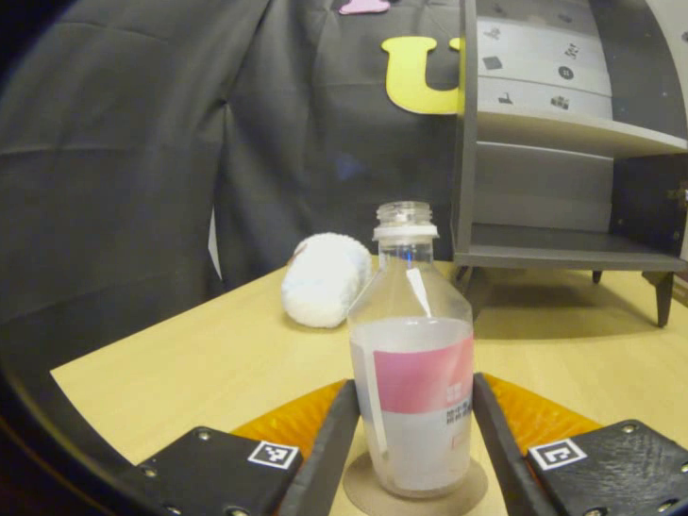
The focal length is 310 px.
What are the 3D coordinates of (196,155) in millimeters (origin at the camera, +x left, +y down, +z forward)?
(488, -344, 831)

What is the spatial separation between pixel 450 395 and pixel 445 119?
2.666 feet

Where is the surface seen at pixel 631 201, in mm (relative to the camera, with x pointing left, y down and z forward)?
(-539, -111, 369)

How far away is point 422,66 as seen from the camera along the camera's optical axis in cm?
69.4

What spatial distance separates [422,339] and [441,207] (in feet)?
2.429

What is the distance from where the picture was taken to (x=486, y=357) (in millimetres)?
327

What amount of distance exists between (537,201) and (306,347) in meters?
0.533

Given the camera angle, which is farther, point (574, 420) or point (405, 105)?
point (405, 105)

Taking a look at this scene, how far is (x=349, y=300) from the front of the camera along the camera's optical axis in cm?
45.5

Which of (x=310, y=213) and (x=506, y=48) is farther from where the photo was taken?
(x=310, y=213)

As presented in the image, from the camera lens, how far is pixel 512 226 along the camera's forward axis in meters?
0.522

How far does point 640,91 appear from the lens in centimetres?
27.0

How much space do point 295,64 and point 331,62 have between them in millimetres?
129

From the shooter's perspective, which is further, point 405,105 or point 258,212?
point 258,212

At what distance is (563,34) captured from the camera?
38.4 cm

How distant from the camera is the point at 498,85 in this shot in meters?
0.495

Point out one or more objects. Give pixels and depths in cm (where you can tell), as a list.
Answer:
- round brown coaster (417, 511)
- clear capless bottle (411, 377)
- dark cabinet (559, 113): 25.8 cm

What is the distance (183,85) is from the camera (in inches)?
27.70
